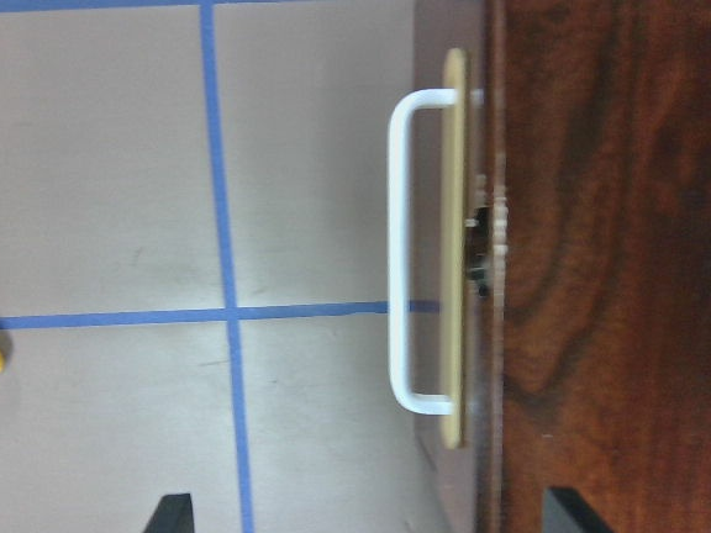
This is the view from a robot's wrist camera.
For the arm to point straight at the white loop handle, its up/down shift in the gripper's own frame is 15.4cm up.
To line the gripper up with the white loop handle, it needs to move 5.4cm to the right.
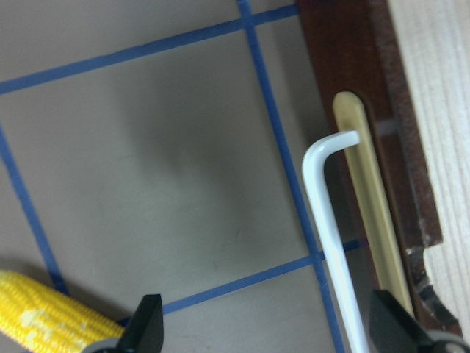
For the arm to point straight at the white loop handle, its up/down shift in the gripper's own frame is 7.3cm up.
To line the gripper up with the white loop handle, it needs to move 5.0cm to the right.
